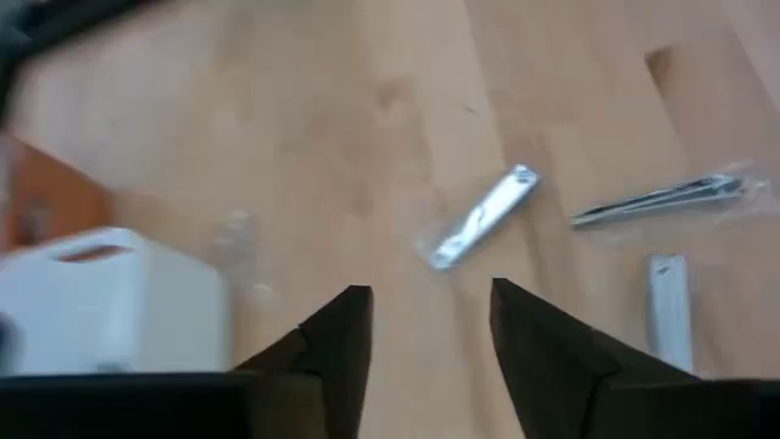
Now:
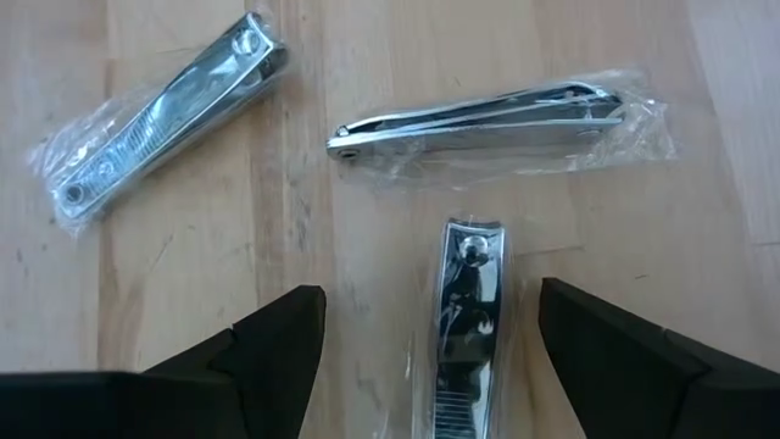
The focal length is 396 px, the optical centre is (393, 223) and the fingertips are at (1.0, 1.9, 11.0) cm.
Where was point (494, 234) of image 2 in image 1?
[676, 260]
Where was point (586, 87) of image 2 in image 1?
[719, 177]
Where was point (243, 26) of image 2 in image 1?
[515, 169]
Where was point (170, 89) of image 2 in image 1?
[479, 204]
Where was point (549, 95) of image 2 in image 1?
[696, 184]
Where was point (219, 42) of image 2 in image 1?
[504, 178]
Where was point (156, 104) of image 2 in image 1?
[475, 211]
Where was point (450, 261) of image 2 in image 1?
[653, 276]
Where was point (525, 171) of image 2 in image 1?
[689, 225]
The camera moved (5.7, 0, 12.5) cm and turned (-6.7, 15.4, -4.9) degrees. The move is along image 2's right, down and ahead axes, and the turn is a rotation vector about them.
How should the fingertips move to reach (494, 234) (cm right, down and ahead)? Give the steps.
Same point in image 1: (676, 260)
Lens distortion: small
Without the rotation = (676, 260) rotated by (6.7, -15.4, 4.9) degrees = (536, 228)
Disparity in x = 536 - 494 = 42 px
Pixels from centre = 536 - 393 = 143 px
Depth = (focal length * move right - pixels from centre * move ahead) / disparity = (396 * 5.7 - 143 * 12.5) / 42 = (2257.2 - 1787.5) / 42 = 469.7 / 42 = 11.2 cm
Right of the camera = (x - centre x) * depth / focal length = (494 - 393) * 11.2 / 396 = 2.9 cm
Down from the camera = (y - centre y) * depth / focal length = (234 - 223) * 11.2 / 396 = 0.3 cm
Offset = (right, down, depth) - fingertips = (2.9, 0.3, 11.2) - (1.0, 1.9, 11.0) = (1.9, -1.6, 0.2) cm
Is that point where the fingertips would close? maybe
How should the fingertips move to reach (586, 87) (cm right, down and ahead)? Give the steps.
Same point in image 1: (719, 177)
Lens distortion: small
Without the rotation = (719, 177) rotated by (6.7, -15.4, 4.9) degrees = (577, 160)
Disparity in y = 160 - 87 = 73 px
Pixels from centre = 160 - 223 = -63 px
Depth = (focal length * move down - pixels from centre * move ahead) / disparity = (396 * 0 - (-63) * 12.5) / 73 = (0 - (-787.5)) / 73 = 787.5 / 73 = 10.8 cm
Right of the camera = (x - centre x) * depth / focal length = (586 - 393) * 10.8 / 396 = 5.3 cm
Down from the camera = (y - centre y) * depth / focal length = (87 - 223) * 10.8 / 396 = -3.7 cm
Offset = (right, down, depth) - fingertips = (5.3, -3.7, 10.8) - (1.0, 1.9, 11.0) = (4.3, -5.6, -0.2) cm
Is that point where the fingertips would close? no
